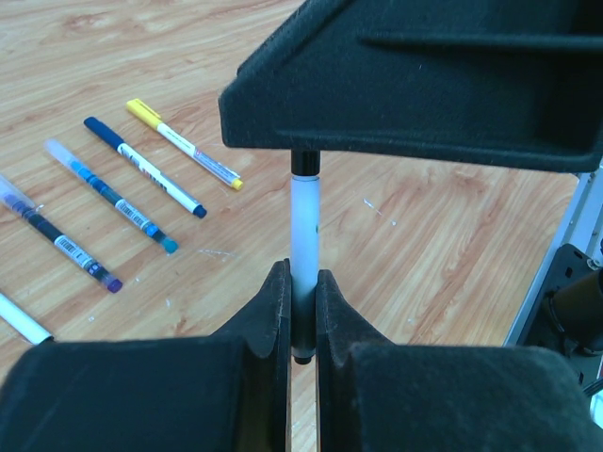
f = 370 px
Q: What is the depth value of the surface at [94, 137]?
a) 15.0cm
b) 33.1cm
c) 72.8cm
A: b
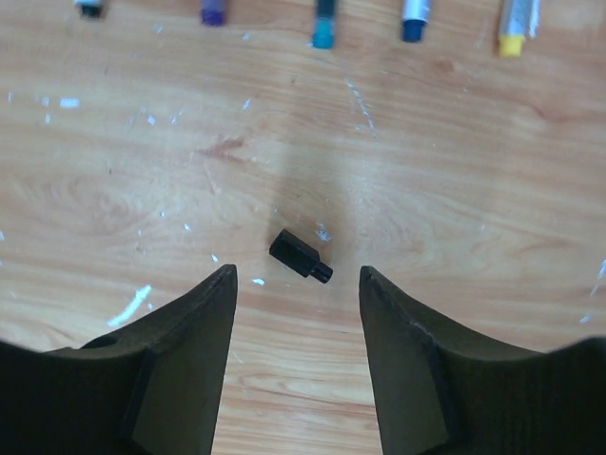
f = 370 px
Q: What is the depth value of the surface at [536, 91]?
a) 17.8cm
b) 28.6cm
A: a
